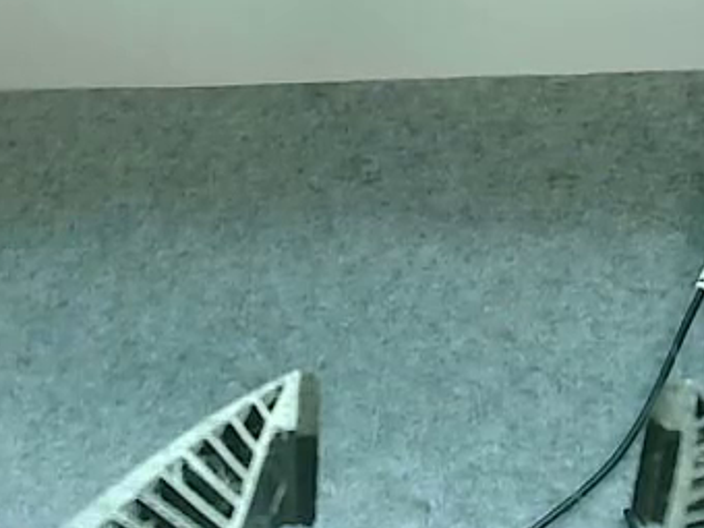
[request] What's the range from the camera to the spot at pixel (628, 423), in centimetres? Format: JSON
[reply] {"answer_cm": 38.2}
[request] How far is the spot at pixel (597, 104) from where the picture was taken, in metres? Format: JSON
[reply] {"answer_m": 0.475}
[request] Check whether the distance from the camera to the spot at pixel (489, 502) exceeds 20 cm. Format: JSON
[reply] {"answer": true}
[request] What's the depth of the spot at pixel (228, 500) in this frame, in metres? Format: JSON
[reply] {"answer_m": 0.107}
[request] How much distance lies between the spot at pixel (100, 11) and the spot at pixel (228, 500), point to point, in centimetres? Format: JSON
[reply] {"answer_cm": 47.4}
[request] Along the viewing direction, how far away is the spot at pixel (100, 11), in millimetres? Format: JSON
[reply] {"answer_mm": 530}
